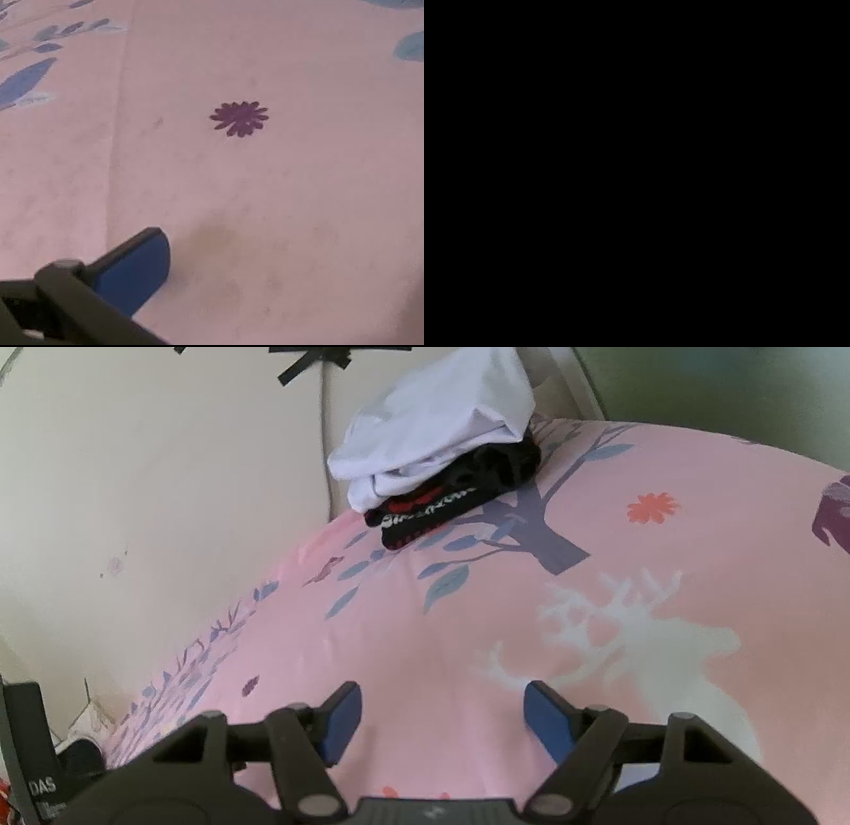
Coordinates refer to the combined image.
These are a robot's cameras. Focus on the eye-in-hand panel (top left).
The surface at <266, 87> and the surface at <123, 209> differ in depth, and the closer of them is the surface at <123, 209>.
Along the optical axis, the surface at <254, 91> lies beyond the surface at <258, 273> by 74 mm.
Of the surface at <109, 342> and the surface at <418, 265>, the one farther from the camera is the surface at <418, 265>.
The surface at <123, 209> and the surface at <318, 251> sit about 76 mm from each other.
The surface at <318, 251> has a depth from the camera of 157 mm.
